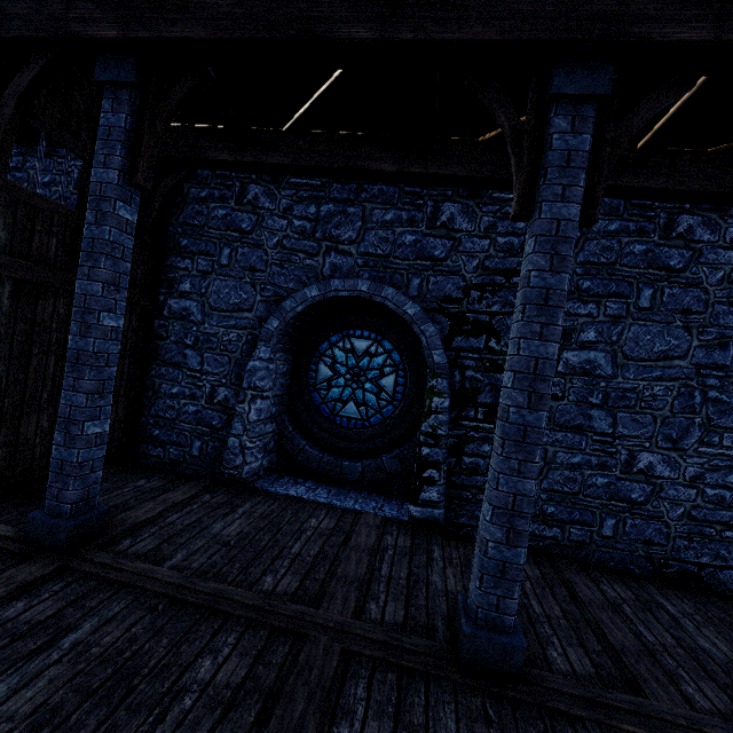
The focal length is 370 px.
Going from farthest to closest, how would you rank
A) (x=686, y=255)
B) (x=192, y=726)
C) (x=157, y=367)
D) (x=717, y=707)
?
(x=157, y=367)
(x=686, y=255)
(x=717, y=707)
(x=192, y=726)

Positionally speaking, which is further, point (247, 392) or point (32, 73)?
point (247, 392)

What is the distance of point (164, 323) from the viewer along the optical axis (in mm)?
6934

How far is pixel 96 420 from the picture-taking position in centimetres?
414

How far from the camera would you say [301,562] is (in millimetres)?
4496

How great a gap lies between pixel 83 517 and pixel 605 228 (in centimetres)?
805

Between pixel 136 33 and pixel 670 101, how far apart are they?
16.7ft

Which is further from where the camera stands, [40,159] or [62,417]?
[40,159]

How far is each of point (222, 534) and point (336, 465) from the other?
8.90 ft

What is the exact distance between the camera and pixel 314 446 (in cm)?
751

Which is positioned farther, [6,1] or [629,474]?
[629,474]

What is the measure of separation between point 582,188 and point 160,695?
5.18m

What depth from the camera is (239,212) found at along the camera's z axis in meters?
6.71

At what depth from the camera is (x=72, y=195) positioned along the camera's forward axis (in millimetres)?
7309

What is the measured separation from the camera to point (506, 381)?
337cm

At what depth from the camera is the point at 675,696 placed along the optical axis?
325cm

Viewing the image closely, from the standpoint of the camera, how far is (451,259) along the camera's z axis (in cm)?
609

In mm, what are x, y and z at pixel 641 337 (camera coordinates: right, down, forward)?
(4216, -447, 5609)

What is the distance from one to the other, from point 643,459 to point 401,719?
5.04m

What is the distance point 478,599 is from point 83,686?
3.10 m

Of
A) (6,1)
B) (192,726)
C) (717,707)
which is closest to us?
(192,726)

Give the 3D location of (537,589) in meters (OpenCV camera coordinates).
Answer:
(2.20, 2.86, 4.71)

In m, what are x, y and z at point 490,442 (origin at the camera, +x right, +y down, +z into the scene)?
(2.02, 1.24, 5.95)
